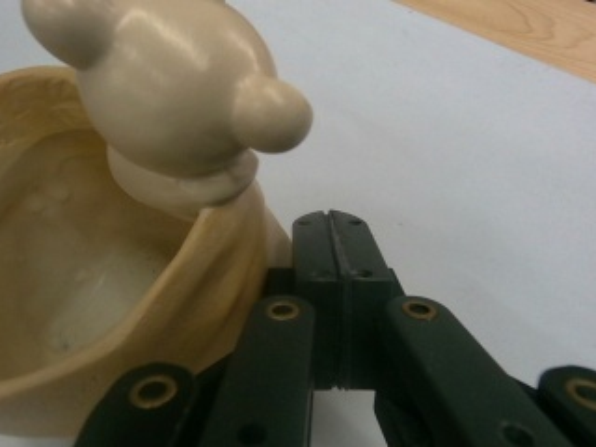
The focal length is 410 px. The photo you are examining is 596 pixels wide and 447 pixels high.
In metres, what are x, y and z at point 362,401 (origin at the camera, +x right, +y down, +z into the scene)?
(0.018, 0.050, 0.115)

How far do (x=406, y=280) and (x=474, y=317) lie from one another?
0.023 m

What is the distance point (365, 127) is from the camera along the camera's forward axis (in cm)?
17.4

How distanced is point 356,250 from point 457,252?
2.51 inches

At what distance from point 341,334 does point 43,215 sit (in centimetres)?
7.3

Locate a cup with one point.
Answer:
[36,306]

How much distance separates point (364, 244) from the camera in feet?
0.301

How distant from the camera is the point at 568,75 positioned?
181mm

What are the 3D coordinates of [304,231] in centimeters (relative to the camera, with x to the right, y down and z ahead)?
(0.2, 0.2, 9.9)

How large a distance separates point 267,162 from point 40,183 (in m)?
0.088

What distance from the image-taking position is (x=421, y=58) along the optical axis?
0.643 ft

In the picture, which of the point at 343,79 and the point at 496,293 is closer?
the point at 496,293

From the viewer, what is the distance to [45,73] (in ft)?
0.293

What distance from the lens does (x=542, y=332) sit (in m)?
0.121

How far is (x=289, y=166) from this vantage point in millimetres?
165

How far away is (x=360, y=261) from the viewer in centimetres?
8.5

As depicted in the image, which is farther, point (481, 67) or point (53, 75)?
point (481, 67)

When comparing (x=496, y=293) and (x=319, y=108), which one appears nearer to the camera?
(x=496, y=293)
